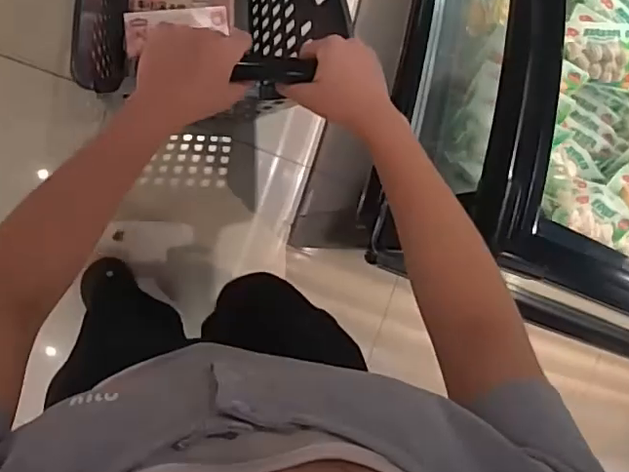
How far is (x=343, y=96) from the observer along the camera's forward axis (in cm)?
52.5

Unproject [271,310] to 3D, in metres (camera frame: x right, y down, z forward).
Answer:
(-0.068, 0.125, 1.004)

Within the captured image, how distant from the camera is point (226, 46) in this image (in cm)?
51.0

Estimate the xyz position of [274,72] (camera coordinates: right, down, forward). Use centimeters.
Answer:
(-3.4, -14.8, 53.3)

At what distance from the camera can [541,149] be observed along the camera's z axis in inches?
25.34

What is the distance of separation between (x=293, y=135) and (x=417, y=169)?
894 mm

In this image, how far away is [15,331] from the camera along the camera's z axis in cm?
33.5

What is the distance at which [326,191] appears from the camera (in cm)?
136.9

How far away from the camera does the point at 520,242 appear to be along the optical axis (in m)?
0.639

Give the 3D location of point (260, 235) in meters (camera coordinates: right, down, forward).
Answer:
(-0.122, -0.002, 1.337)

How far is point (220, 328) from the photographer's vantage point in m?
0.897

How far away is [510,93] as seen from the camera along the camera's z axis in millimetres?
647

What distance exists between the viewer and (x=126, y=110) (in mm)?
462
